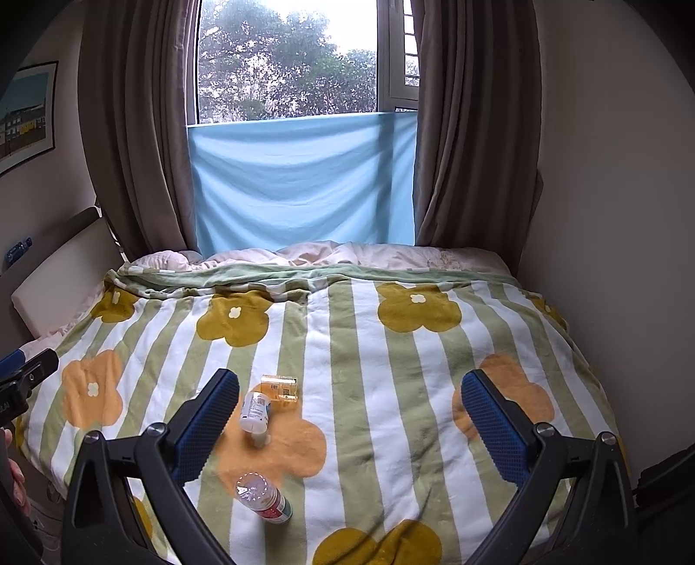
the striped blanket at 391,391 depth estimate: 58.2 cm
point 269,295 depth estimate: 82.0 cm
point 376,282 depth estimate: 86.5 cm
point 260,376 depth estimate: 61.6 cm
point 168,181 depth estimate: 87.6 cm
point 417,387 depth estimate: 58.4 cm
